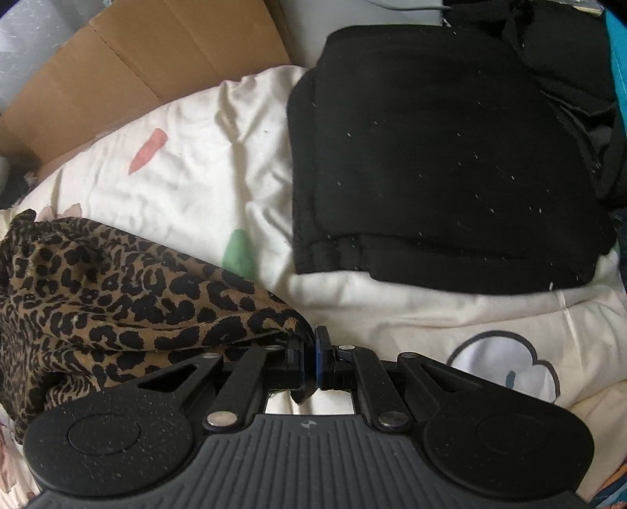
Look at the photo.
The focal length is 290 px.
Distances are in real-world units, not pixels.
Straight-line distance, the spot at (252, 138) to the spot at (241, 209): 8.4 cm.
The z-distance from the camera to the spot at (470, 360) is 14.8 cm.
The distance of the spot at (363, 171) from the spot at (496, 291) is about 11.6 cm.
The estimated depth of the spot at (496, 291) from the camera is 15.4 cm.
